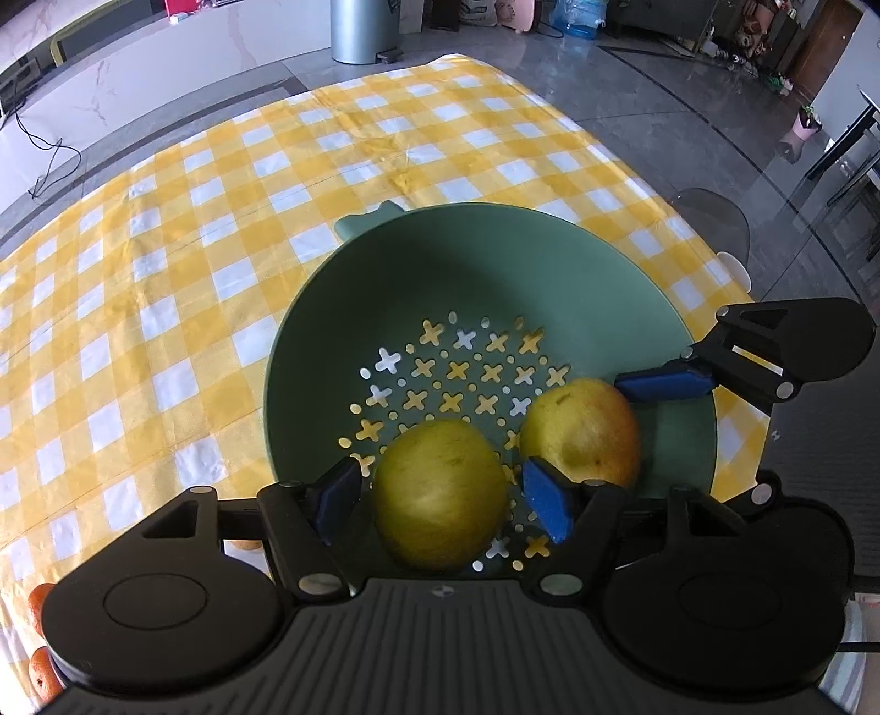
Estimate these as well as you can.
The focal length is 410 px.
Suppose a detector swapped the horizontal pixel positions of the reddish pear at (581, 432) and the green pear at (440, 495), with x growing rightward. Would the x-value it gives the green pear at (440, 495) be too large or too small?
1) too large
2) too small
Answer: 1
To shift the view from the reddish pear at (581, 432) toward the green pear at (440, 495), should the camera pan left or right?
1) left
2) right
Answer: 1
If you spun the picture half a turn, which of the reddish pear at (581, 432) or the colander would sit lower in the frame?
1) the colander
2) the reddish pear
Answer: 1
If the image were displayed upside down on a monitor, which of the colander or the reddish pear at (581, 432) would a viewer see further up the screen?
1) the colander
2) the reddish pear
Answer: 2
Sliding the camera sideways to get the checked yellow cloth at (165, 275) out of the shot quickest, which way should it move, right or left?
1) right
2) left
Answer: 1
